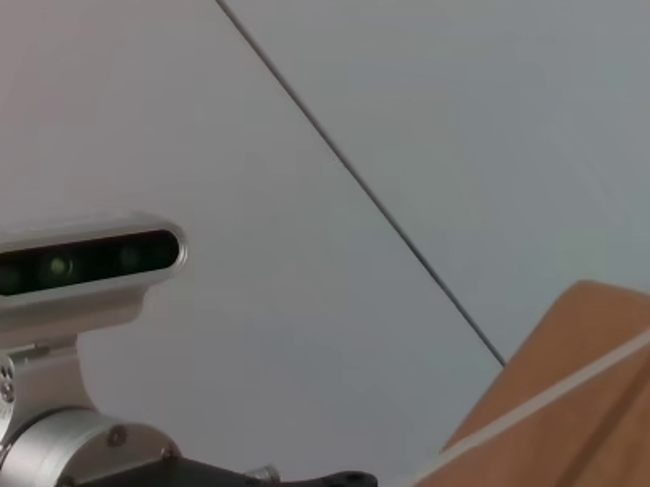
pixel (x=242, y=86) camera range (m): 0.805
range to pixel (x=115, y=200) (m): 0.792
estimated depth of pixel (x=497, y=78) (m): 0.867
Euclidean pixel (x=628, y=84)–pixel (x=147, y=150) (m): 0.446
depth of pixel (x=628, y=84) (m): 0.902
pixel (x=307, y=118) camera range (m): 0.827
